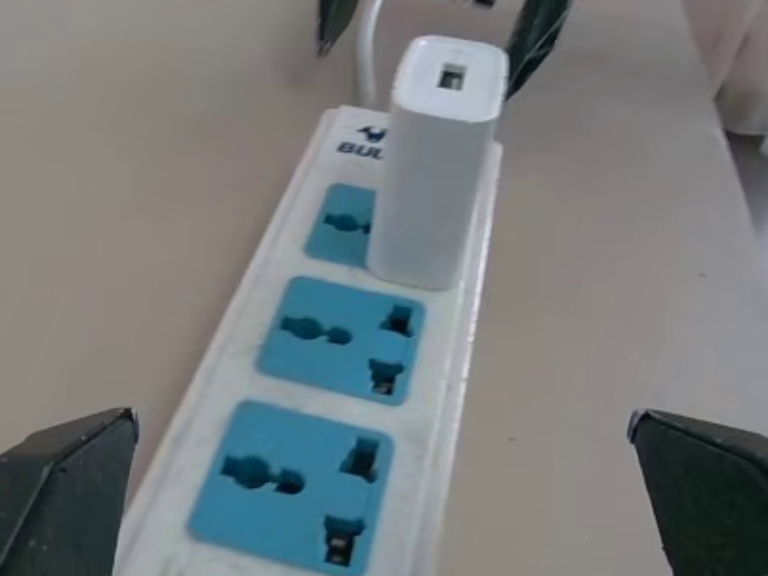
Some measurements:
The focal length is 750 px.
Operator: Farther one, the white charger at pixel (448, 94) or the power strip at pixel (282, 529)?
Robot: white charger
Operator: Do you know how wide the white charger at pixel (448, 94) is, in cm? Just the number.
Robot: 2.0
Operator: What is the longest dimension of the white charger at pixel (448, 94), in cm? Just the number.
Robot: 5.5
